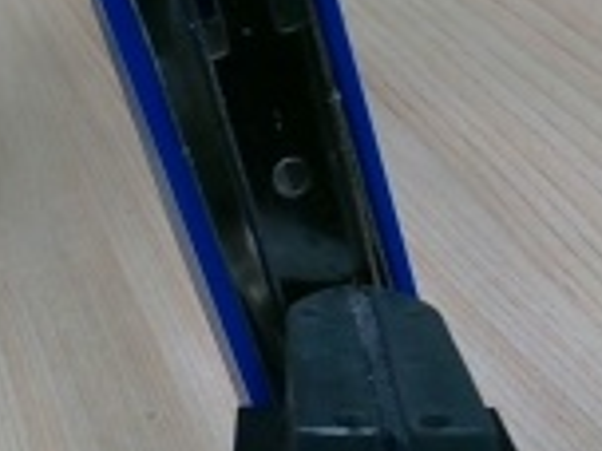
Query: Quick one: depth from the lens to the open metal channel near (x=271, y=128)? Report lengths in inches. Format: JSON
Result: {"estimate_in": 3.9}
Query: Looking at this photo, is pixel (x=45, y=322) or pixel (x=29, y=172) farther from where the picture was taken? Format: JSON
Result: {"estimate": "pixel (x=29, y=172)"}
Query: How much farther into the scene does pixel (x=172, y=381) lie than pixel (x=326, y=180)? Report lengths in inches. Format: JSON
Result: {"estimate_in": 3.8}
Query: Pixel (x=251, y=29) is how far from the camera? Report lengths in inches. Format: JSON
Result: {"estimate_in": 3.7}
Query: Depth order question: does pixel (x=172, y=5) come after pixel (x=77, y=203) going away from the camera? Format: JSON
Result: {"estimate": false}
